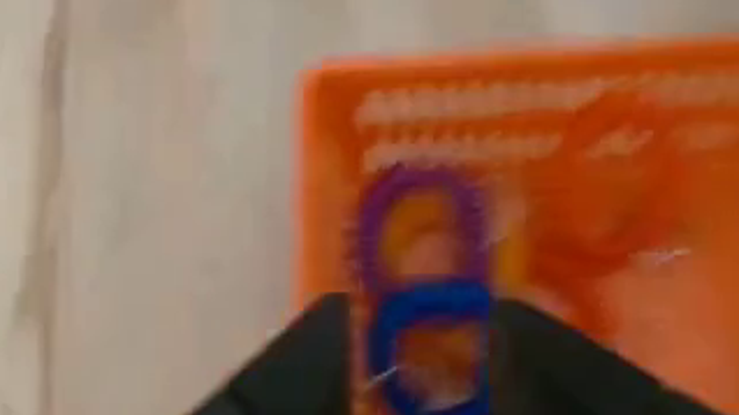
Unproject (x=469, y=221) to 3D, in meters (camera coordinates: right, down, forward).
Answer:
(0.029, 0.004, 0.225)

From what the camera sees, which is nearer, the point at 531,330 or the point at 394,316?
the point at 531,330

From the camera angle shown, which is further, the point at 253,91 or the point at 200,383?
the point at 253,91

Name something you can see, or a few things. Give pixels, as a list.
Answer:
- purple ring (408, 221)
- blue ring (436, 362)

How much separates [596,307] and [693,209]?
0.044 metres

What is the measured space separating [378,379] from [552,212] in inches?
3.09

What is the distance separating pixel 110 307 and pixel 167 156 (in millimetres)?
60

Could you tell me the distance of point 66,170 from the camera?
0.931 feet

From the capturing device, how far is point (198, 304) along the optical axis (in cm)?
25.8

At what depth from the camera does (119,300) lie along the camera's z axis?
0.858ft

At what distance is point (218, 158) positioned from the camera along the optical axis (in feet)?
0.918

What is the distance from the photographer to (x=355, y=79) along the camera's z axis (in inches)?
8.34

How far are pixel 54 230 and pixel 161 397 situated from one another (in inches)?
3.04

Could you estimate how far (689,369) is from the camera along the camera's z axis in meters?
0.234

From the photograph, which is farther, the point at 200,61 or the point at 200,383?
the point at 200,61

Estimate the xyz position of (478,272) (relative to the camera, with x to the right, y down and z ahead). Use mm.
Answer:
(32, 19, 223)

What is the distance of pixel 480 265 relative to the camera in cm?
22.3

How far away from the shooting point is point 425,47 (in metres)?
0.291
